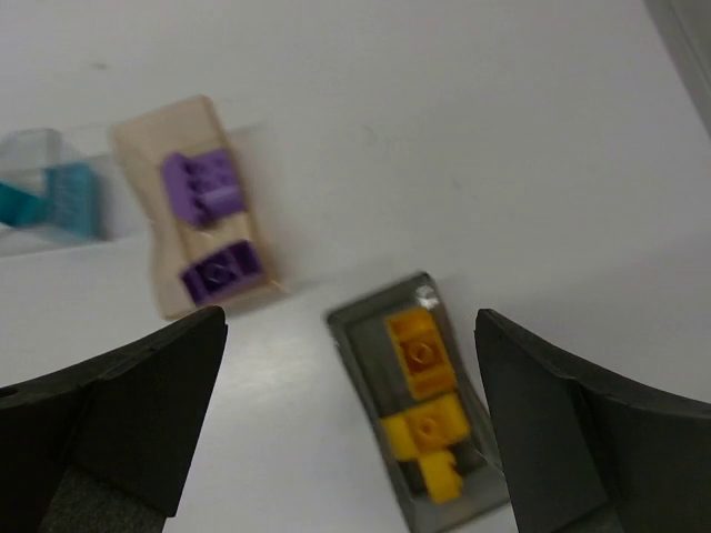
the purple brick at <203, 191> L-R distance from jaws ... left: 0.128 m
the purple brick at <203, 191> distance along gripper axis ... 0.193 m
